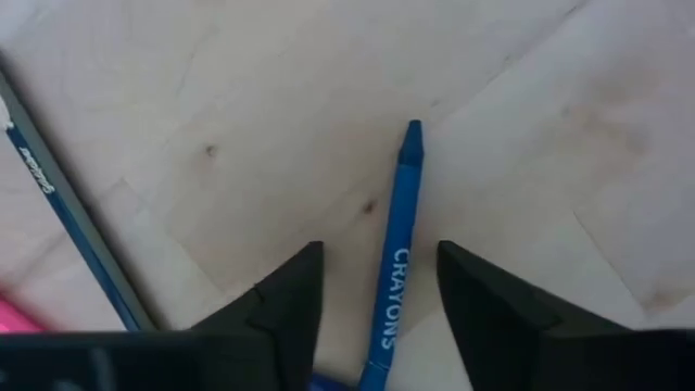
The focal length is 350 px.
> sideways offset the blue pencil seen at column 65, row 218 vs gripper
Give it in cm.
9 left
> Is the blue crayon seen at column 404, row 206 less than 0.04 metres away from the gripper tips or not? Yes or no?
Yes.
